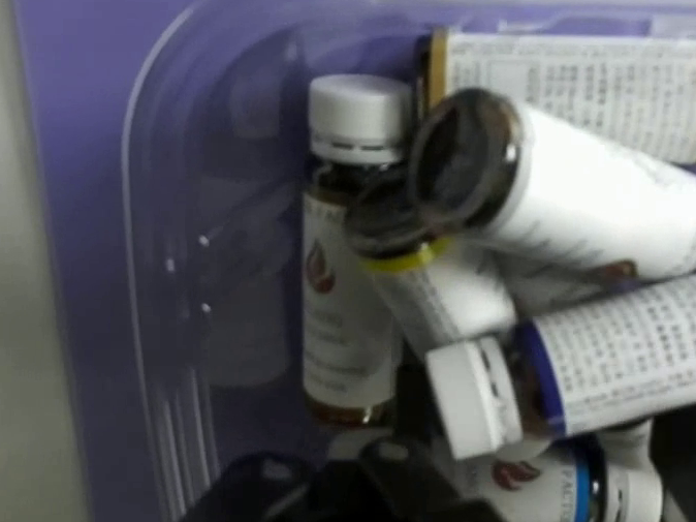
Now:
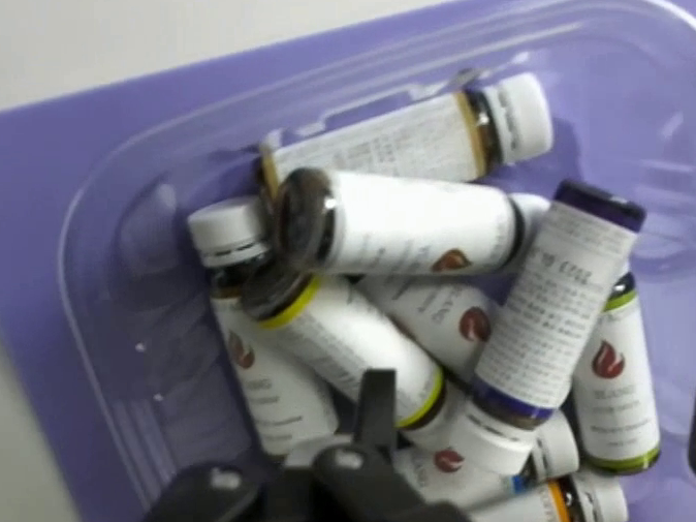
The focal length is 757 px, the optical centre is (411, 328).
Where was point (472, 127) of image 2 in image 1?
out of view
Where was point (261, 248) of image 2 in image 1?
[391, 156]
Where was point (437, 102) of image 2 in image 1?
[688, 46]
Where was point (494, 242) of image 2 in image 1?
[689, 257]
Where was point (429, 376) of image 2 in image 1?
hidden
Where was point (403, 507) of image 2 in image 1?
on the gripper
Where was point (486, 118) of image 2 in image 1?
out of view
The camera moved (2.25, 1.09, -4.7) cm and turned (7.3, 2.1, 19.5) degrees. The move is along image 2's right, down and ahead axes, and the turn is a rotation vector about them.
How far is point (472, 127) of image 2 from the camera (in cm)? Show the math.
In image 1: out of view, so can't triangulate
Depth by eye: about 19.5 cm
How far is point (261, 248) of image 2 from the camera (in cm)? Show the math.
In image 1: (391, 156)
Lens distortion: small
Corrected for the turn = (391, 156) rotated by (-7.3, -2.1, -19.5) degrees = (325, 274)
Disparity in x = 325 - 261 = 64 px
Pixels from centre = 325 - 411 = -86 px
Depth = (focal length * move right - pixels from centre * move ahead) / disparity = (757 * 2.25 - (-86) * (-4.7)) / 64 = (1703.25 - 404.2) / 64 = 1299.05 / 64 = 20.3 cm
